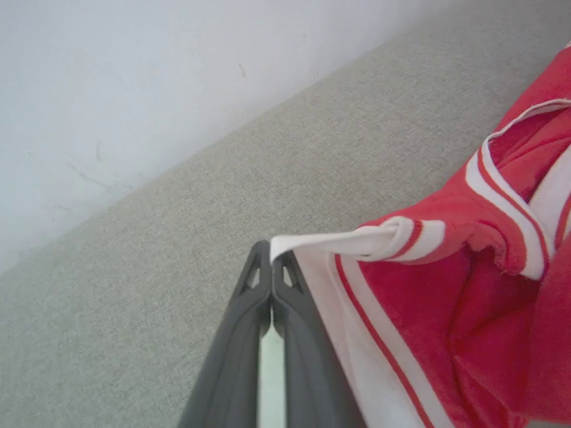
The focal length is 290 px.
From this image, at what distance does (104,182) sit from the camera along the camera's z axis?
41.1cm

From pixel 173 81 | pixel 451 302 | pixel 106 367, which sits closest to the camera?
pixel 451 302

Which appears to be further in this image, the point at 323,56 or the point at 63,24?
the point at 323,56

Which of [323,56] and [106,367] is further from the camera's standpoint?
[323,56]

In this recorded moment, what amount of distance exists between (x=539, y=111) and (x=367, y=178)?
120 millimetres

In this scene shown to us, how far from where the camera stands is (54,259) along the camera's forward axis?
28.1 centimetres

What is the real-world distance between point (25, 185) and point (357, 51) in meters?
0.522

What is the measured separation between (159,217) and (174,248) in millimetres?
48

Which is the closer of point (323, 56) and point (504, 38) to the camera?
point (504, 38)

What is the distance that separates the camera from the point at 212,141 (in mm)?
455

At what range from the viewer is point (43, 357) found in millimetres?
213

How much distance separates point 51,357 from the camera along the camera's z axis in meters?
0.211

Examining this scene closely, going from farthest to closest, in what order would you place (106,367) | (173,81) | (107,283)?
(173,81) > (107,283) > (106,367)

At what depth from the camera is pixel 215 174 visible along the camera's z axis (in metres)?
0.292

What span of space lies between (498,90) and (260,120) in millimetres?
235

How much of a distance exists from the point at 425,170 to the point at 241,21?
0.980 feet

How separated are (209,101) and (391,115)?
0.257m

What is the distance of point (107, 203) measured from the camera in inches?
17.09

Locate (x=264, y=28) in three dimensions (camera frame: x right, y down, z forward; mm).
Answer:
(-28, -247, 378)

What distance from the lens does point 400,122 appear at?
263 millimetres

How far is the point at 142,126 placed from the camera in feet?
1.265

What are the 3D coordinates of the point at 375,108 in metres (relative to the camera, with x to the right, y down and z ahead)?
(0.087, -0.103, 0.285)

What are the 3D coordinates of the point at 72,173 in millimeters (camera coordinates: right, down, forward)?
(-286, -53, 380)
